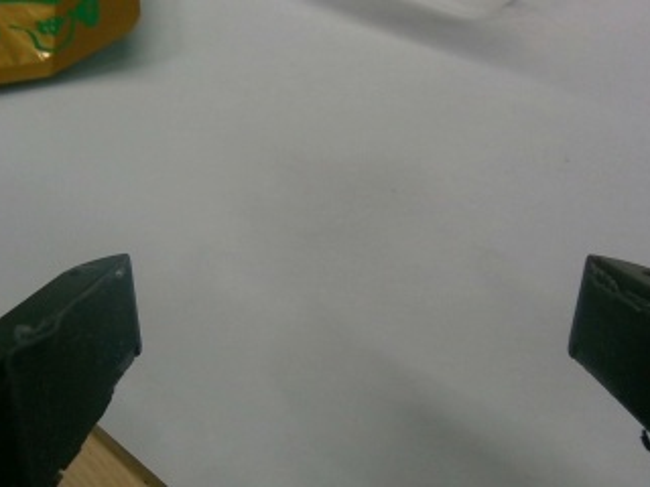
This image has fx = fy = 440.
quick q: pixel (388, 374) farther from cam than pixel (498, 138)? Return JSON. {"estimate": false}
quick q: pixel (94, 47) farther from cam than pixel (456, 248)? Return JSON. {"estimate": true}
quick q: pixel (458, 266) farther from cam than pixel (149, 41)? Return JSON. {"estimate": false}
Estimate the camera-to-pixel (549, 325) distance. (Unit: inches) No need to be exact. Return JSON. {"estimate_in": 6}
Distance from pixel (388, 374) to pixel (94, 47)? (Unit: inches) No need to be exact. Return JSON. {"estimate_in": 8}
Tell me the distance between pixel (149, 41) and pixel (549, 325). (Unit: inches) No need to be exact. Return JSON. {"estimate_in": 9}
